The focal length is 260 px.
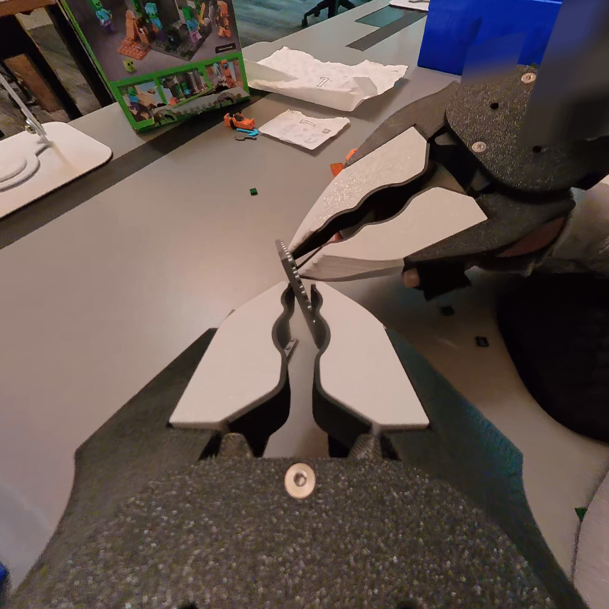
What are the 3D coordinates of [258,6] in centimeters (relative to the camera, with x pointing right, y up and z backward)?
(-56.1, 359.4, -308.5)

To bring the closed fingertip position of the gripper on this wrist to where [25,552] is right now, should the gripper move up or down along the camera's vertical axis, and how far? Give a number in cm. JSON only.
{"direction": "down", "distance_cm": 15.4}

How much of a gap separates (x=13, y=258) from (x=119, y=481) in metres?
0.343

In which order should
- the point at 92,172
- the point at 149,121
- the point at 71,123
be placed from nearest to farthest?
the point at 92,172
the point at 149,121
the point at 71,123

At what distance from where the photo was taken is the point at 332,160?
1.115ft

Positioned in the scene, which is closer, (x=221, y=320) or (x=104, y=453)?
(x=104, y=453)

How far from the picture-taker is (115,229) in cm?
28.0

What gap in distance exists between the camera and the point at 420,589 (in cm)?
3.8

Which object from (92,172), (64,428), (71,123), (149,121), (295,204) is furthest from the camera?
(71,123)

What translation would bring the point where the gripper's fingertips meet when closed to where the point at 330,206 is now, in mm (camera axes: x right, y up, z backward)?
(15, 43, 8)

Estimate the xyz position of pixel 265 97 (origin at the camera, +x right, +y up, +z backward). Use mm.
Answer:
(-66, 350, -432)

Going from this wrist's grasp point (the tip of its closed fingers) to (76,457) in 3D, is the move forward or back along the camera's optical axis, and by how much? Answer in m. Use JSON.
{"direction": "forward", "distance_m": 0.021}

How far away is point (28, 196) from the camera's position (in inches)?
11.92

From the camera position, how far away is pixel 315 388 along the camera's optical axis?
0.075 metres

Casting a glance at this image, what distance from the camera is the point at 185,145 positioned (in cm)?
36.2

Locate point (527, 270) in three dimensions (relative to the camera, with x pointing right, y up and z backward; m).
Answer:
(0.152, 0.023, -0.174)

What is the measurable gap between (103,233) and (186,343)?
0.175 metres

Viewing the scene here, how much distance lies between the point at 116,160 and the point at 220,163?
0.468 feet

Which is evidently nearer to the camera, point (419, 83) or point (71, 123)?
point (71, 123)

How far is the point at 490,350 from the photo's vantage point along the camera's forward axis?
206 millimetres

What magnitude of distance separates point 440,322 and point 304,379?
127mm

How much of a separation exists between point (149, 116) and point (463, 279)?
45.7 centimetres

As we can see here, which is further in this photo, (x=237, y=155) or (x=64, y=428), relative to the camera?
(x=237, y=155)

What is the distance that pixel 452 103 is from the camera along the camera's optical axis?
0.128 m

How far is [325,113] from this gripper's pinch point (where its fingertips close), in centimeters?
39.4

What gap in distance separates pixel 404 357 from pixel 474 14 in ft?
2.137

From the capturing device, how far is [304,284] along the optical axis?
241 mm
